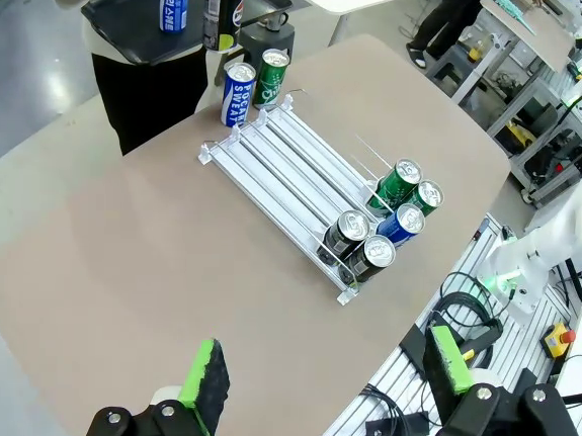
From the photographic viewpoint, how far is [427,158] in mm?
826

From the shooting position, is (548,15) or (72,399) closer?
(72,399)

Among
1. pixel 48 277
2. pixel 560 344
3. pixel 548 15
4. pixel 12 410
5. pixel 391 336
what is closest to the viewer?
pixel 48 277

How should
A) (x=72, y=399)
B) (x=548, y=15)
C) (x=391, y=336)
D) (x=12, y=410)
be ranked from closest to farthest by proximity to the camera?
(x=72, y=399) → (x=391, y=336) → (x=12, y=410) → (x=548, y=15)

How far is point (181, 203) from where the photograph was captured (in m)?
0.624

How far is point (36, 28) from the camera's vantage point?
1.900m

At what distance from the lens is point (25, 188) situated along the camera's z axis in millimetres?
1440

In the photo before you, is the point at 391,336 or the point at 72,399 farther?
the point at 391,336

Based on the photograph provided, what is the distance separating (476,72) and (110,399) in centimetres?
254.2

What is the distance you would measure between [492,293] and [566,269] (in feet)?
5.409

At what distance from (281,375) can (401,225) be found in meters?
0.300

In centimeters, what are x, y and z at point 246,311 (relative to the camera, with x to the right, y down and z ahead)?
(-7.2, 14.9, 57.3)

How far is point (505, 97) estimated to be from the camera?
8.472ft

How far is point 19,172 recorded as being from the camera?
1465mm

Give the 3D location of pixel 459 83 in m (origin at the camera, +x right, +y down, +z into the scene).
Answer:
(1.355, -1.103, 2.626)

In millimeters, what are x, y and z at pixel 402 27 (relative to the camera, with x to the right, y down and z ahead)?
(1003, -1742, 2930)

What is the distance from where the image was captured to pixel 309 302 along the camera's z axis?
60.4 centimetres

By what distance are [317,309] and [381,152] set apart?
1.277ft

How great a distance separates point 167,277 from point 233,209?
0.549ft

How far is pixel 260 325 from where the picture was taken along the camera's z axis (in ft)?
1.863

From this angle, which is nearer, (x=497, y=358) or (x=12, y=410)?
(x=497, y=358)

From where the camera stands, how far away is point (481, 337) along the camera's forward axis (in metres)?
0.761

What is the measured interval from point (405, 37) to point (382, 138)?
259.0 centimetres
